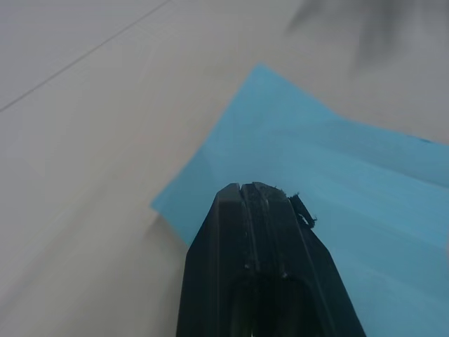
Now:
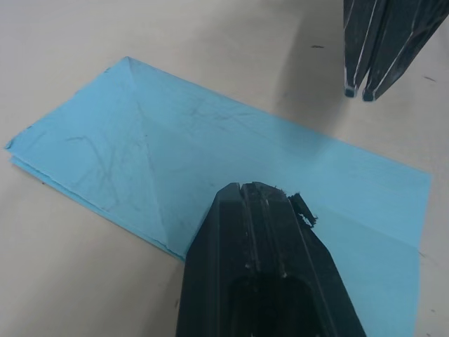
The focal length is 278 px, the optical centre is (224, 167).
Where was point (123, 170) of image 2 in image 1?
hidden
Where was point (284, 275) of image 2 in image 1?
on the gripper
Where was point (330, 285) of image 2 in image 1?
on the gripper
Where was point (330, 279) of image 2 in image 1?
on the gripper
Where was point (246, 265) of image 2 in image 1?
on the gripper
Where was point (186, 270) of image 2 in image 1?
on the gripper
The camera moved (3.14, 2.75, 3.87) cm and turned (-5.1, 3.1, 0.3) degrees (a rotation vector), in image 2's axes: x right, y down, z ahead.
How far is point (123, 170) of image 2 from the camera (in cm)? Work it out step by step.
Match in image 1: hidden, so can't triangulate
Depth ≈ 9.9 cm
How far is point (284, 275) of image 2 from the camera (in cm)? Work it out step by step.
Match in image 1: it moves with the camera, so can't triangulate
Depth ≈ 5.8 cm
